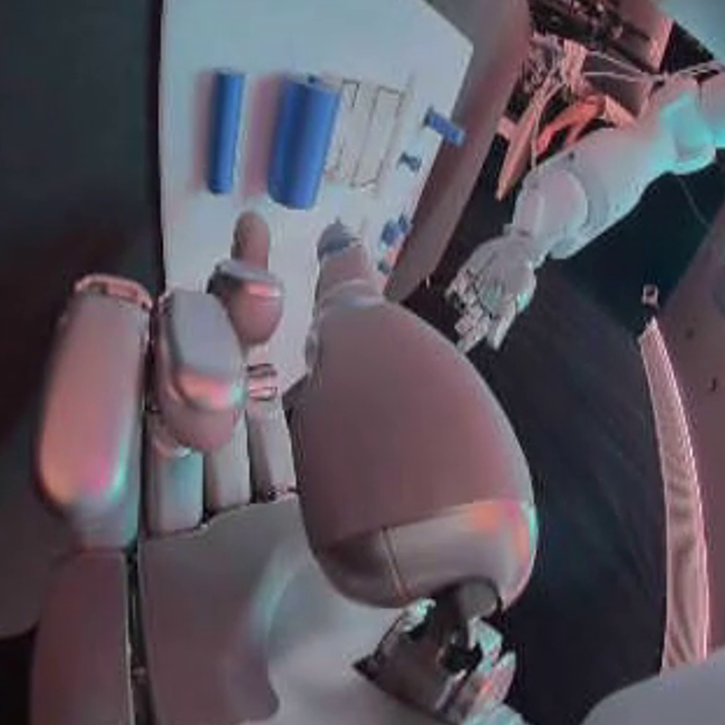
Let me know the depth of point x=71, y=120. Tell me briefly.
Seen from the camera, point x=71, y=120 lies at a depth of 6.8 cm.

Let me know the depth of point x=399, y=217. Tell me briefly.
Seen from the camera, point x=399, y=217 lies at a depth of 39.4 cm.

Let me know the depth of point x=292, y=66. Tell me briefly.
Seen from the camera, point x=292, y=66 lies at a depth of 14.1 cm.

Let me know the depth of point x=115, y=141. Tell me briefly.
Seen from the camera, point x=115, y=141 lies at a depth of 8.8 cm.

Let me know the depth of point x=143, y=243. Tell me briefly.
Seen from the camera, point x=143, y=243 lies at a depth of 12.9 cm.

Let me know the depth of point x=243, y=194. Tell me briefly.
Seen from the camera, point x=243, y=194 lies at a depth of 16.7 cm.

